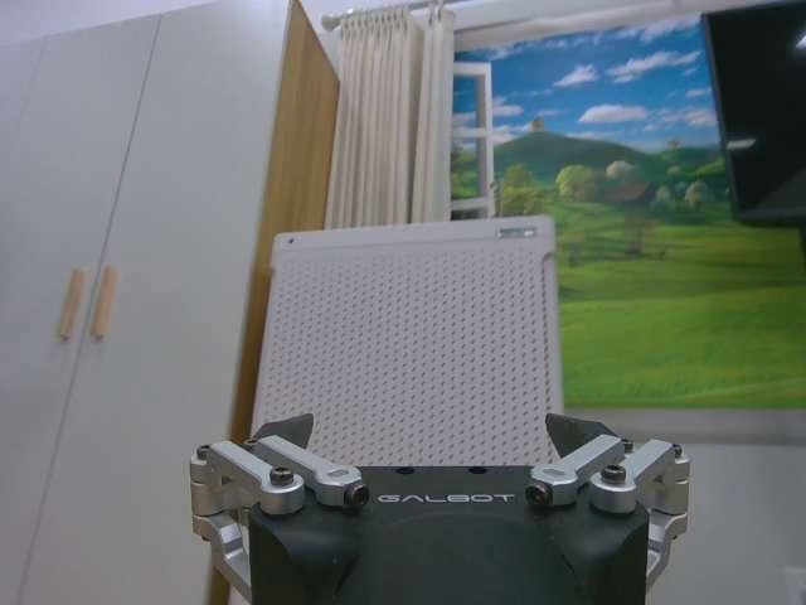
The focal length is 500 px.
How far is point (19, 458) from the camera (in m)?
1.05
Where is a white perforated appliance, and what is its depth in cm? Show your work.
Pixel: (412, 337)
Opposite edges: (265, 340), (558, 340)
Apparent span = 558 - 265 = 293 px
Real span ≈ 54.4 cm
Distance = focal length · real span / apparent span = 500 · 54.4 / 293 = 92.8 cm
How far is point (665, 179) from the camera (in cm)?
141.5
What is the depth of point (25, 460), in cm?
104.6
